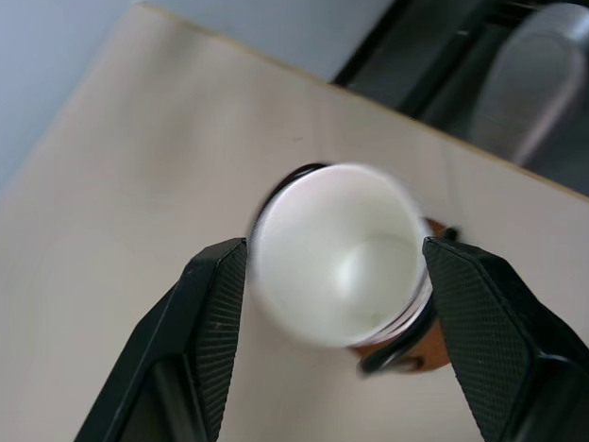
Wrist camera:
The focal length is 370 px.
The z-distance from the camera to the cup at 337,252 is 218 mm.
From the look of it, the surface at 201,270 is 75 mm from the camera.
Seen from the camera, the surface at 218,372 lies at a depth of 73 mm.
Out of the surface at 311,76 and the surface at 491,295, the one further from the camera is the surface at 311,76.
In camera coordinates, the surface at 328,171 has a depth of 177 mm.
